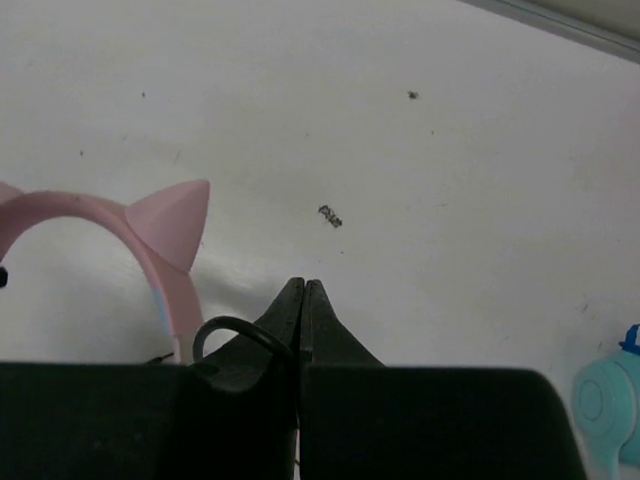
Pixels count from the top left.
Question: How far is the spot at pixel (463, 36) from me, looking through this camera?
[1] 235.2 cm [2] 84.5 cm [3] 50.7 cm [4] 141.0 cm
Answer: 3

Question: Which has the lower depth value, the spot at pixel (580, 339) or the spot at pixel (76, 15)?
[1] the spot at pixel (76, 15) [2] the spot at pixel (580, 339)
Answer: 2

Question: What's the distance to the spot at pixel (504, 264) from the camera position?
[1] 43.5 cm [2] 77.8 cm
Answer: 1

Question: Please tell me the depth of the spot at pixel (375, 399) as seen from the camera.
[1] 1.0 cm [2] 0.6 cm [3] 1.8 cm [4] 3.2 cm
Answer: 4

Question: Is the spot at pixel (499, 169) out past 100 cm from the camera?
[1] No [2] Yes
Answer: 1

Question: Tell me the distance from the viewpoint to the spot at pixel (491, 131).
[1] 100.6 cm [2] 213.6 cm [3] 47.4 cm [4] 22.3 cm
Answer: 3

